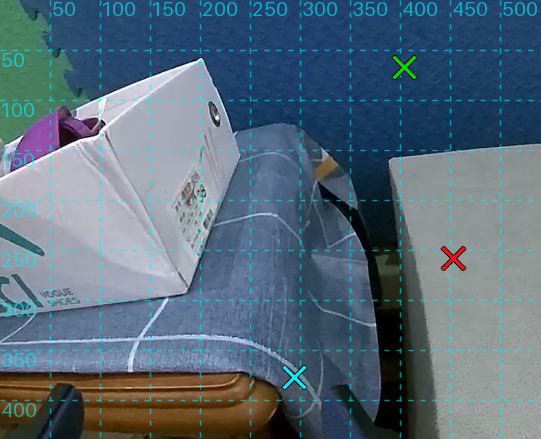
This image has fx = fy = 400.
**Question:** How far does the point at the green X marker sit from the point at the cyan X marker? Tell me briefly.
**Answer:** Close to 41.6 cm.

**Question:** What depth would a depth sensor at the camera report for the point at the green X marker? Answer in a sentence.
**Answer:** Its depth is about 46.9 cm.

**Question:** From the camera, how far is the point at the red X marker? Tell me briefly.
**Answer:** Depth: 26.4 cm.

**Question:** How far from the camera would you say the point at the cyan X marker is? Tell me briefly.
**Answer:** Looks like 20.8 cm.

